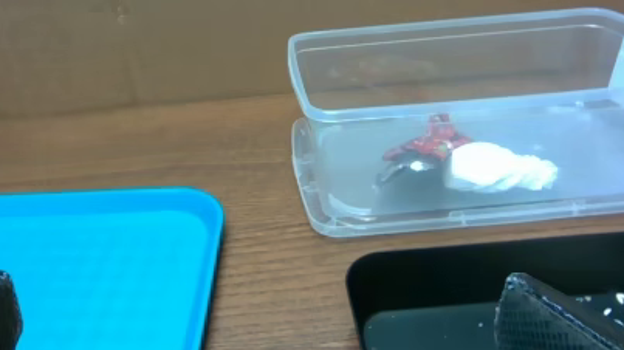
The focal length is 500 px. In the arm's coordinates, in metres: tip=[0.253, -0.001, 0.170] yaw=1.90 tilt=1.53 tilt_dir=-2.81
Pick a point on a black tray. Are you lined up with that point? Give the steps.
Black tray: pixel (423, 290)
Spot straight below the gripper: below the image
Offset right in the image ≈ 0.087 m
Offset up in the image ≈ 0.158 m
Image right, in the arm's axes = (cos(yaw), sin(yaw)) = (cos(1.90), sin(1.90)) = (-0.323, 0.946)
Image up, in the arm's axes = (-sin(yaw), cos(yaw)) = (-0.946, -0.323)
Move = offset right × image right + offset up × image up = 0.087 × (-0.323, 0.946) + 0.158 × (-0.946, -0.323) = (-0.178, 0.031) m
Goal = tip + move = (0.253, -0.001) + (-0.178, 0.031) = (0.075, 0.030) m
Length of the move = √((-0.178)² + 0.031²) = 0.181 m
Lined up (within 0.02 m)? 0.181 ≥ 0.02, so no
